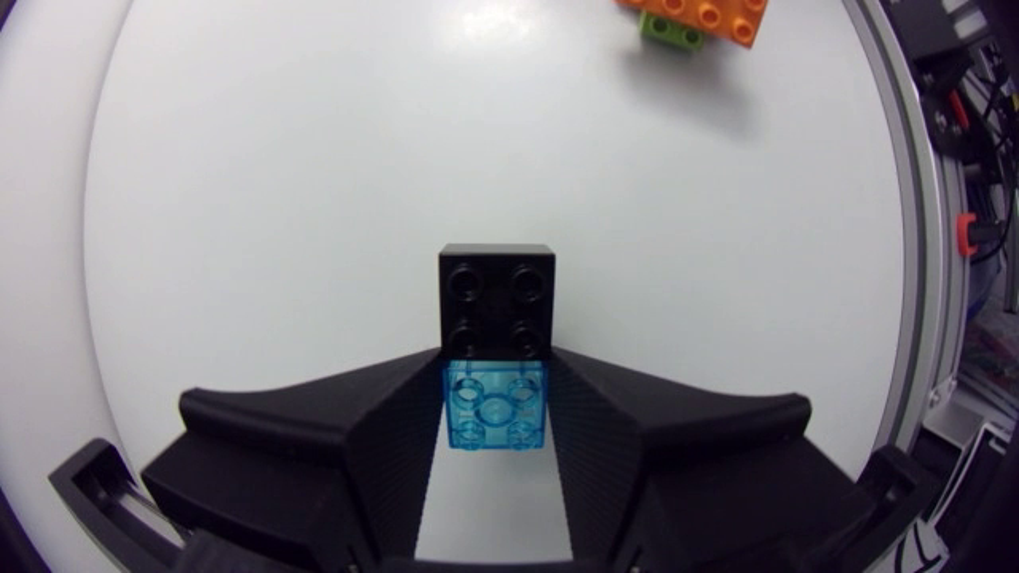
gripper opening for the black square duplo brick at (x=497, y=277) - 3 cm
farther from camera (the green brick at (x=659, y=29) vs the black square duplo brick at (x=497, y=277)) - the green brick
